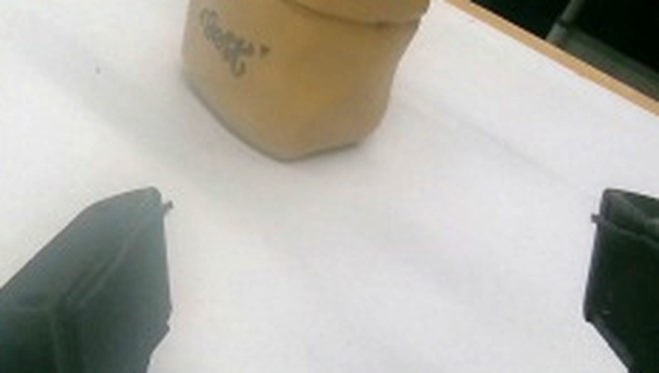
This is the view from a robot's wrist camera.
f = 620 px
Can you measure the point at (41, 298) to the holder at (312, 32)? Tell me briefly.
Roughly 14.5 centimetres in a straight line.
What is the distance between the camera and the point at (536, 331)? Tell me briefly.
The depth is 19.6 centimetres.
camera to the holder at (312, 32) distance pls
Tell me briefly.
19.4 centimetres or so.
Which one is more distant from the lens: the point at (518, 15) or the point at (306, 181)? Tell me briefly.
The point at (518, 15), it's more distant.
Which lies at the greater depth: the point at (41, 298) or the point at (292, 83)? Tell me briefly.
Probably the point at (292, 83).
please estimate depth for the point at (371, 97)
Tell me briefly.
That's 22.2 centimetres.
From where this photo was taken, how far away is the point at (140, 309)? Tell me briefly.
Close to 8.5 centimetres.
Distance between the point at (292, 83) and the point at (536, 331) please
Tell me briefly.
11.3 centimetres
